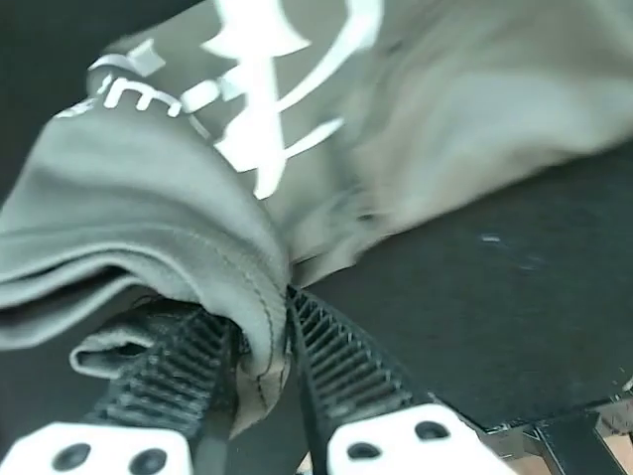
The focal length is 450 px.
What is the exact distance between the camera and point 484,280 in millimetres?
235

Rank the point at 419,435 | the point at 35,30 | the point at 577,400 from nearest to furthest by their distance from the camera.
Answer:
the point at 419,435, the point at 35,30, the point at 577,400

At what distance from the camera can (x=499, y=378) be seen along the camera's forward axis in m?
0.260

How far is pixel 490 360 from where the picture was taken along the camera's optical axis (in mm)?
255

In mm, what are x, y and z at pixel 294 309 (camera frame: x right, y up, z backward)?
(-6, -21, -131)

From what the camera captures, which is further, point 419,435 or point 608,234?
point 608,234

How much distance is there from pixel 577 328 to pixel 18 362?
313 millimetres

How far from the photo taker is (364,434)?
0.274 ft

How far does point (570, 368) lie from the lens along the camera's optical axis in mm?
258

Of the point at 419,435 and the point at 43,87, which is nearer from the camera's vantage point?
the point at 419,435

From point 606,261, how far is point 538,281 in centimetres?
3.5

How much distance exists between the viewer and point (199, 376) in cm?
10.1

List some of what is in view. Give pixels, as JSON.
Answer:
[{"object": "grey shirt", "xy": [197, 208]}]

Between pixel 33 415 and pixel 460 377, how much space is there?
0.256m

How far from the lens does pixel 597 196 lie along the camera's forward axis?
218 mm

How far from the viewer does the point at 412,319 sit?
243mm

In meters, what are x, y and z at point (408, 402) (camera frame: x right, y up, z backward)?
(0.019, -0.034, -0.094)

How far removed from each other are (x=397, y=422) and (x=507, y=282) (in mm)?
172
